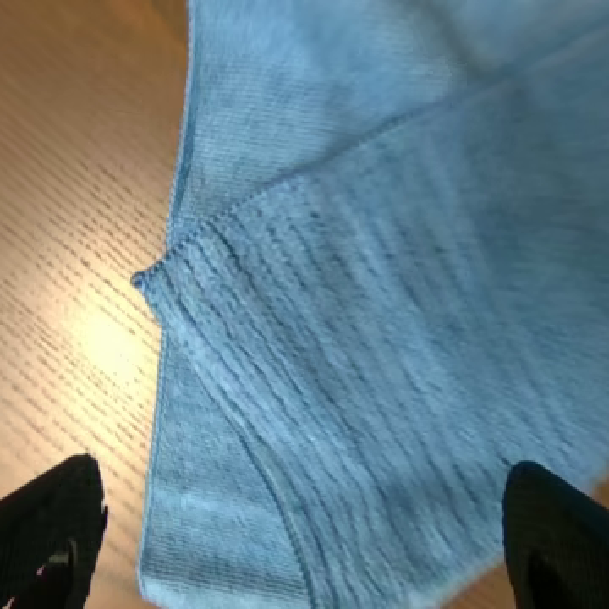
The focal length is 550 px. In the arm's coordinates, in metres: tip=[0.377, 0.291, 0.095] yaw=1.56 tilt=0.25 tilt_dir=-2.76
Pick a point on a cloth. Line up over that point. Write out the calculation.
Cloth: at (510, 188)
Where the gripper would land: (329, 345)
Error right in the picture ≈ 0.056 m
Error up in the picture ≈ 0.055 m
Picture right, in the arm's axes = (cos(yaw), sin(yaw)) = (cos(1.56), sin(1.56)) = (0.011, 1.000)
Picture up, in the arm's axes = (-sin(yaw), cos(yaw)) = (-1.000, 0.011)
Move = error right × picture right + error up × picture up = 0.056 × (0.011, 1.000) + 0.055 × (-1.000, 0.011) = (-0.054, 0.057) m
Target = tip + move = (0.377, 0.291) + (-0.054, 0.057) = (0.323, 0.348) m
Distance to move = √((-0.054)² + 0.057²) = 0.079 m
Already lined up (within 0.02 m)? 0.079 ≥ 0.02, so no
